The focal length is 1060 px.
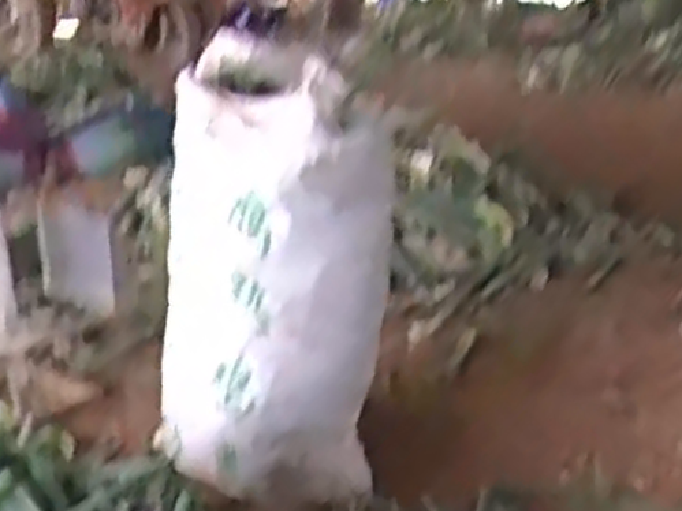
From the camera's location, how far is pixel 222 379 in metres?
1.692

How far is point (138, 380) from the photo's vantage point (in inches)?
84.00

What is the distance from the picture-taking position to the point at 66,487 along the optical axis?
1.309 meters

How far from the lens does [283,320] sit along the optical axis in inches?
67.13

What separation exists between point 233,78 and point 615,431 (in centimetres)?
97.6

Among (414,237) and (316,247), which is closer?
(316,247)

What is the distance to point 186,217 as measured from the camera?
173.3cm

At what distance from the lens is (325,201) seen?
165.6 cm

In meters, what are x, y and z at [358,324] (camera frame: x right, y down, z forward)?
(0.030, 0.116, 1.788)

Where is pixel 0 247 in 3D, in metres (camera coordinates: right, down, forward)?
(-0.635, -0.014, 2.022)

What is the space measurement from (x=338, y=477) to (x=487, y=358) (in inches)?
24.22

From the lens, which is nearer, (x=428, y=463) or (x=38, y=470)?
(x=38, y=470)

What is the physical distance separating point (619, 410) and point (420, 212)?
1084 millimetres

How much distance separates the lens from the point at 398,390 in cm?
221.0

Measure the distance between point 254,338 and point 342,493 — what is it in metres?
0.319

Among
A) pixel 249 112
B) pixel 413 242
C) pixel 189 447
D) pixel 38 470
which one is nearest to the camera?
pixel 38 470

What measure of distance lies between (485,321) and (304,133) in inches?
46.29

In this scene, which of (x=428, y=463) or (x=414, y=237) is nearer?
(x=428, y=463)

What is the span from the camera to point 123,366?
84.64 inches

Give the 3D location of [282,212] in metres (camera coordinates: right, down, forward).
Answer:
(-0.090, -0.066, 1.642)

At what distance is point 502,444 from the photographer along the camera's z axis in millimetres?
2073

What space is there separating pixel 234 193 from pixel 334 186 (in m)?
0.155

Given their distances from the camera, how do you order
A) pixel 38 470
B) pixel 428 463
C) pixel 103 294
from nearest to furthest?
pixel 38 470 < pixel 428 463 < pixel 103 294
